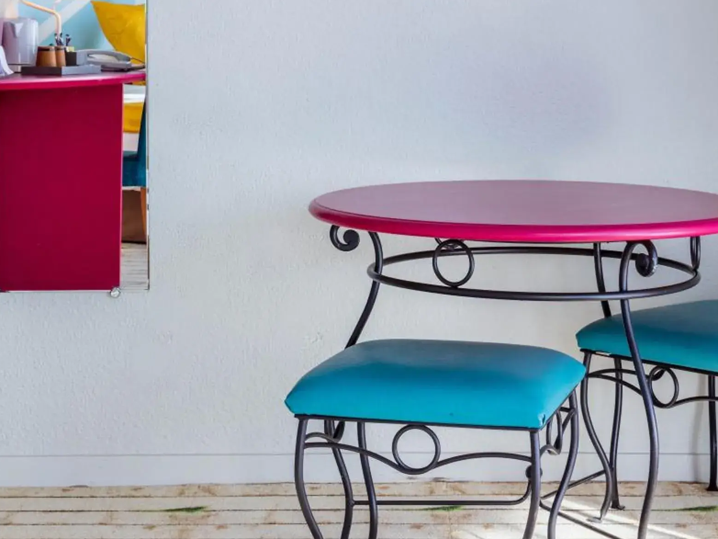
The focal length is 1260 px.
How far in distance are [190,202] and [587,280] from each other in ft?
3.14

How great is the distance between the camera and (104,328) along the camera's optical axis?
119 inches

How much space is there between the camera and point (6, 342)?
9.91 feet

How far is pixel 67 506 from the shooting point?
2.91 meters

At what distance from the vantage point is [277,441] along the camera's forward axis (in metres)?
3.04

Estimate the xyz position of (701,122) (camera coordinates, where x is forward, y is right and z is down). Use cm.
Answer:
(293, 80, -34)

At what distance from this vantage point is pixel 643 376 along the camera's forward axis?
7.62ft

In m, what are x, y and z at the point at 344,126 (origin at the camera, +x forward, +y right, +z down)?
(2.95, -0.03, -0.33)

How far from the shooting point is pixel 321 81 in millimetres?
2934

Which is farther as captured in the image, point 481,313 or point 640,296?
point 481,313

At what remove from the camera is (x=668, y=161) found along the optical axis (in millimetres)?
2949

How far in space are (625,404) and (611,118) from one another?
68 cm

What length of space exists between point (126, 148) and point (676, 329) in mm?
1318

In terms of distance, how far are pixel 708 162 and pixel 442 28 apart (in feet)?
2.29

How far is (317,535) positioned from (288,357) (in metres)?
0.79

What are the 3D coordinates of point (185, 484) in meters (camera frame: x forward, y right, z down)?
(3.05, -0.41, 0.51)

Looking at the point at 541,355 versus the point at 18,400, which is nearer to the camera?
the point at 541,355

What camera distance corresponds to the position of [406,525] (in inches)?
109

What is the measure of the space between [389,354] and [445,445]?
2.45 ft

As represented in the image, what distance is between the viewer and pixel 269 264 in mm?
2997
